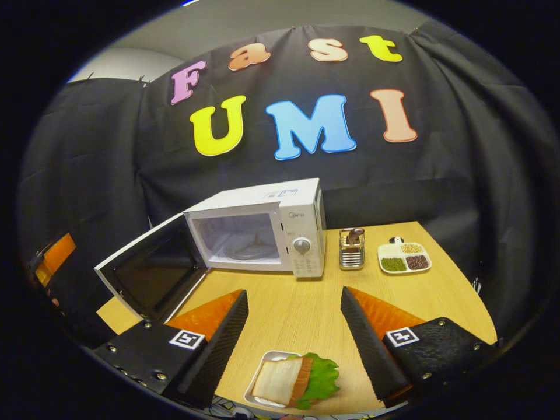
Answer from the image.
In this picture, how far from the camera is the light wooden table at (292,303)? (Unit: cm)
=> Its depth is about 39.2 centimeters.
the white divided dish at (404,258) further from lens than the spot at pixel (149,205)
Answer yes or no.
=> No.
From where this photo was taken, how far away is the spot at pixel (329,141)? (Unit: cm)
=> The spot at pixel (329,141) sits about 69.5 centimeters away.
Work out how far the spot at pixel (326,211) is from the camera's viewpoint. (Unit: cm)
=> It's roughly 77.3 centimeters from the lens.
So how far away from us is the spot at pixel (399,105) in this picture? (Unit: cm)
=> Around 56.1 centimeters.
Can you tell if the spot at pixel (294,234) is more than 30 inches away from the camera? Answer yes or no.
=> No.
